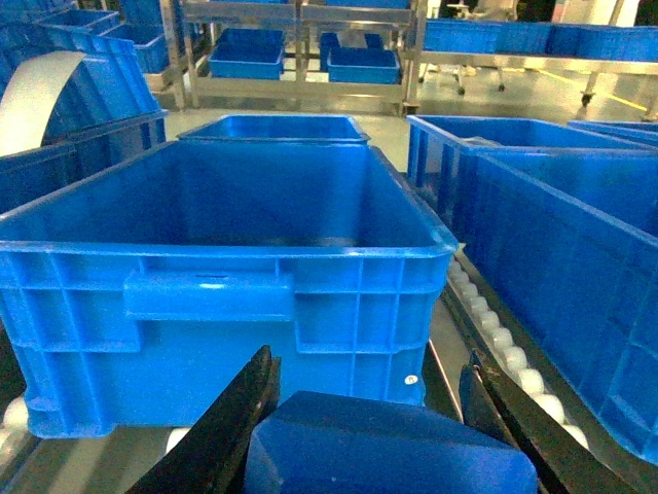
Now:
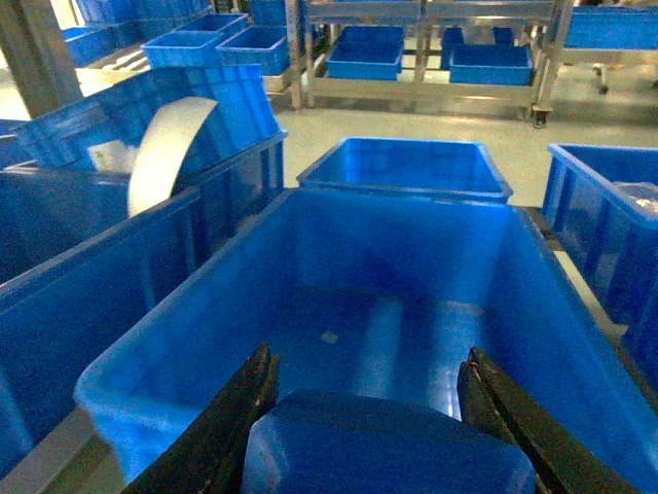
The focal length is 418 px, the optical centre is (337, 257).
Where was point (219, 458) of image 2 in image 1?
on the gripper
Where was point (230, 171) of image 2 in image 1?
[108, 137]
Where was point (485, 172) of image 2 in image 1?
[352, 133]
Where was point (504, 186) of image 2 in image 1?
[364, 136]
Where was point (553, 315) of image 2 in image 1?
[392, 200]
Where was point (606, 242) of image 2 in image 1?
[449, 179]
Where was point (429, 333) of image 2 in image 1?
hidden
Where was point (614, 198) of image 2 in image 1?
[450, 141]
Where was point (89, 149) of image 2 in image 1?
out of view
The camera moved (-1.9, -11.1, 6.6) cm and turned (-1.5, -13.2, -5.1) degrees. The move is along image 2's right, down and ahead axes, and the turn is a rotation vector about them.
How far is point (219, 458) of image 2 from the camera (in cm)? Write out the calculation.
In image 1: it moves with the camera, so can't triangulate
Estimated depth ≈ 6.9 cm
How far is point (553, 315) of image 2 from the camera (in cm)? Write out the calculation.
In image 1: (392, 200)
Lens distortion: small
With the camera's turn undone = (392, 200) rotated by (1.5, 13.2, 5.1) degrees = (501, 195)
Parallax in y = 195 - 315 = -120 px
Pixels from centre = 195 - 257 = -62 px
Depth = (focal length * move down - pixels from centre * move ahead) / parallax = (418 * (-11.1) - (-62) * 6.6) / (-120) = (-4639.8 - (-409.2)) / (-120) = -4230.6 / (-120) = 35.3 cm
